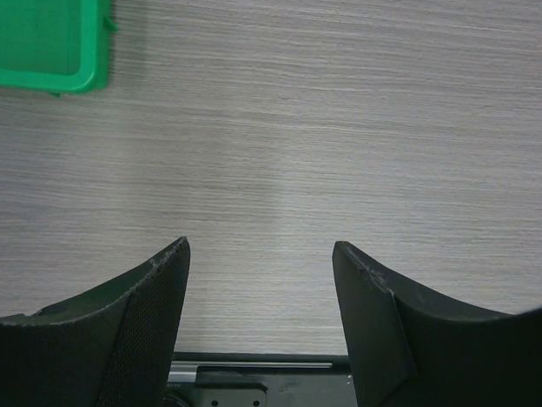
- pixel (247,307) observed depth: 33 cm
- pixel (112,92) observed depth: 30 cm
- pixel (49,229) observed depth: 31 cm
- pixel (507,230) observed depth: 34 cm
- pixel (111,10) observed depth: 29 cm
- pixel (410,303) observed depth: 8 cm
